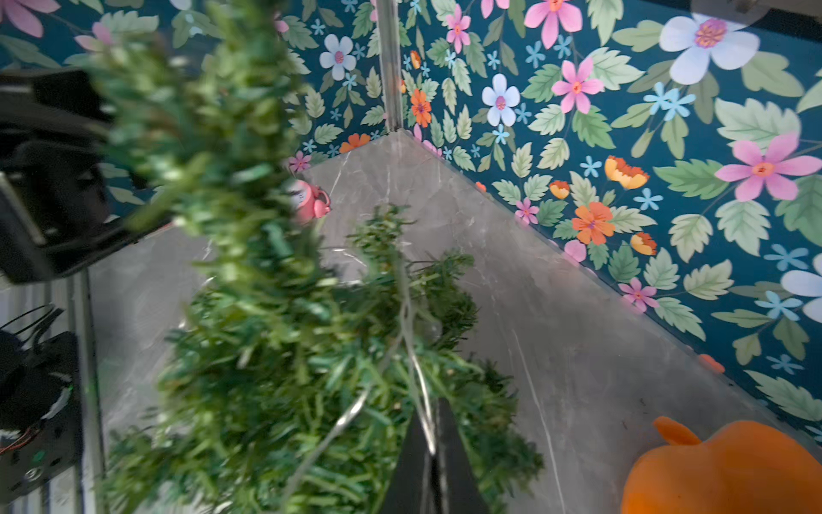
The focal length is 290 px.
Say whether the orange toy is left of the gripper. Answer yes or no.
no
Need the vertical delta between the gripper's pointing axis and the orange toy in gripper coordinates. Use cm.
down: 24.0 centimeters
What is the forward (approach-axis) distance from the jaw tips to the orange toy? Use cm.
11.1 centimeters
